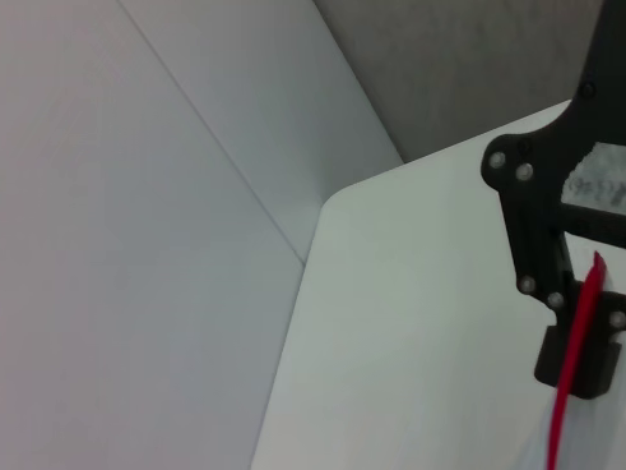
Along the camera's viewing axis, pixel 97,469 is 0.448 metres out.
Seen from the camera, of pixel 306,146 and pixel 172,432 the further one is pixel 306,146.
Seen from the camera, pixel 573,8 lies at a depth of 0.914 metres.
